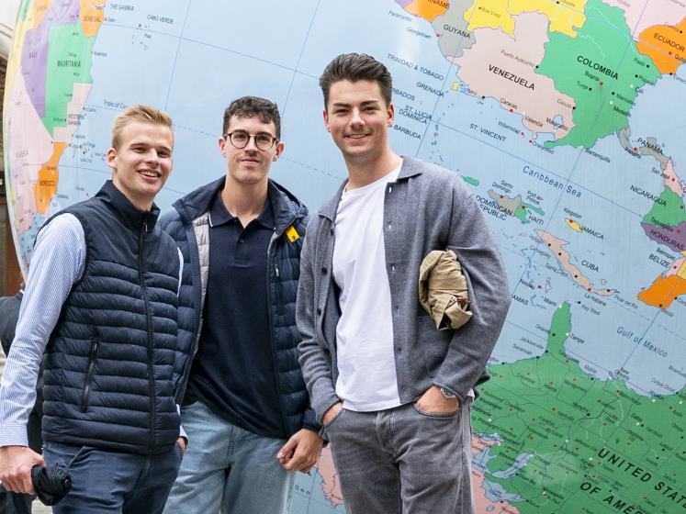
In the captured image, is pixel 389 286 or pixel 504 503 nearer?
pixel 389 286

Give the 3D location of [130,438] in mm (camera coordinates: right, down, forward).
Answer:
(-549, 469, 2469)

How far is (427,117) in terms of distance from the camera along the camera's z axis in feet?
10.5

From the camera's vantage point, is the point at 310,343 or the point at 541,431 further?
the point at 541,431

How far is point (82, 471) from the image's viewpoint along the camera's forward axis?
241 cm

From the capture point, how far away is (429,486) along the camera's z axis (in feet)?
7.64

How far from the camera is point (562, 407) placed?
10.5ft

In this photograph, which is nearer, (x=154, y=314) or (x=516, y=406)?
(x=154, y=314)

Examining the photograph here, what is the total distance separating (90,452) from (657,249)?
1.93 metres

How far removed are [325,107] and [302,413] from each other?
96 centimetres

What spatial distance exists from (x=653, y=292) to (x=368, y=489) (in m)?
1.31

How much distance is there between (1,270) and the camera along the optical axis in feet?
48.5

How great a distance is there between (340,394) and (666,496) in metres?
1.43

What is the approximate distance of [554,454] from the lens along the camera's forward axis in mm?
3229

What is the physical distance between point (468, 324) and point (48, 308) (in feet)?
3.49

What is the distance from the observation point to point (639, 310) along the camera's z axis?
3.20 metres

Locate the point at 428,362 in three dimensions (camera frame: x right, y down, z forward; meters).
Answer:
(0.21, 0.26, 2.38)

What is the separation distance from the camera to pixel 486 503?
10.8 feet

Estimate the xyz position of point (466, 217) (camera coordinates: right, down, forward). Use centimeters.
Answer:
(31, -10, 240)

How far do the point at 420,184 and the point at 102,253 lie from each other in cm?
85

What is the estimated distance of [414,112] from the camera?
3209 millimetres
